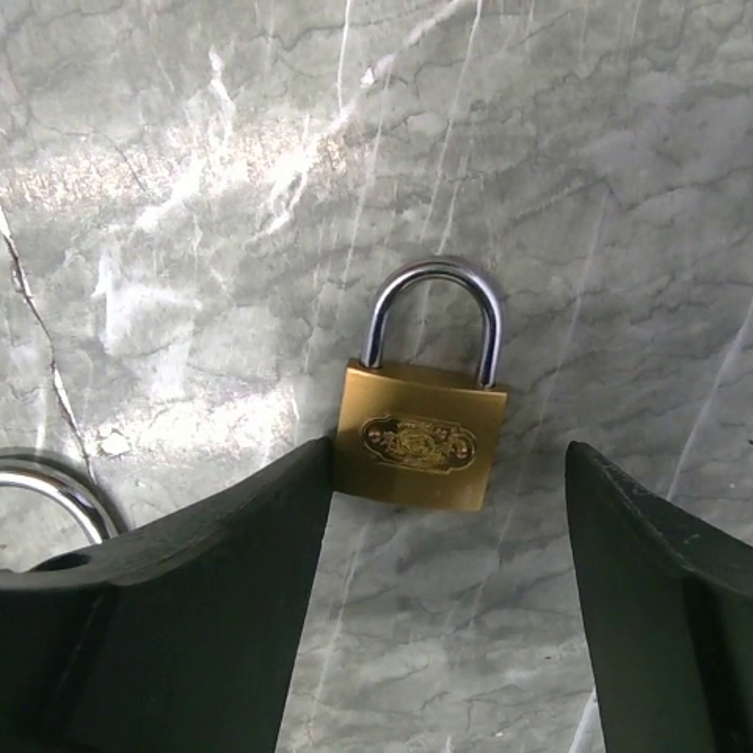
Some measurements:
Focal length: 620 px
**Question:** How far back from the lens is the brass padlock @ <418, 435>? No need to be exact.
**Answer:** roughly 6 in

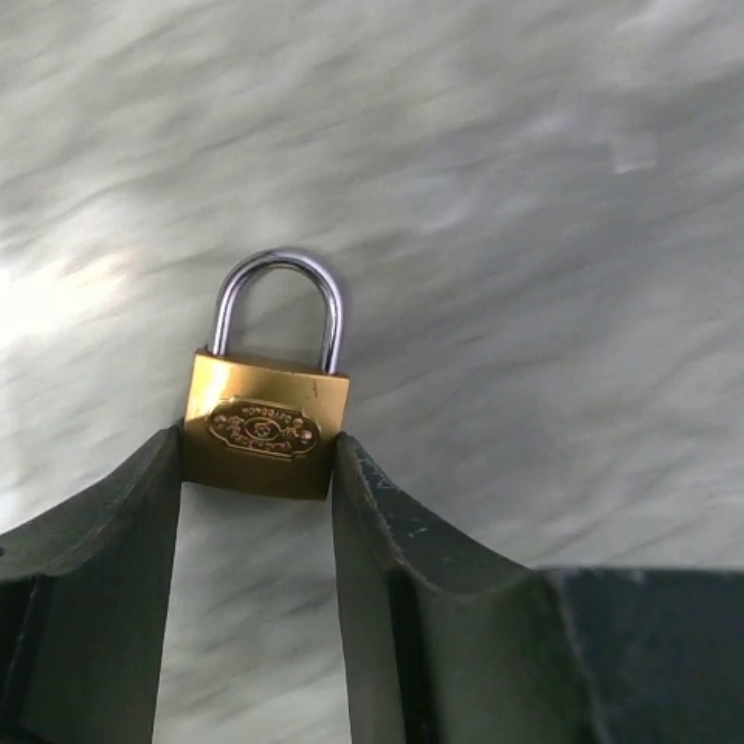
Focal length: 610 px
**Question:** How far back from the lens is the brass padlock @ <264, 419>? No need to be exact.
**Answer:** roughly 5 in

